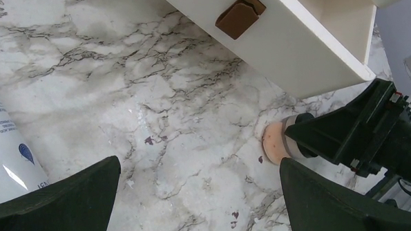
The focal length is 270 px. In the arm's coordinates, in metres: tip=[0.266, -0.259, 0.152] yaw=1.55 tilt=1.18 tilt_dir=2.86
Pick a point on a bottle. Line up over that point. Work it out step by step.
Bottle: at (9, 160)
Where the gripper would land: (128, 175)
Offset right in the picture: about -0.094 m
Offset up in the picture: about 0.004 m
Picture right, in the arm's axes = (cos(yaw), sin(yaw)) = (cos(1.55), sin(1.55)) = (0.021, 1.000)
Picture up, in the arm's axes = (-sin(yaw), cos(yaw)) = (-1.000, 0.021)
Move = offset right * picture right + offset up * picture up = -0.094 * (0.021, 1.000) + 0.004 * (-1.000, 0.021) = (-0.006, -0.094) m
Target = tip + move = (0.266, -0.259) + (-0.006, -0.094) = (0.260, -0.353) m
Distance to move = sqrt((-0.006)^2 + (-0.094)^2) = 0.094 m
Already lined up (within 0.02 m)? 0.094 >= 0.02, so no
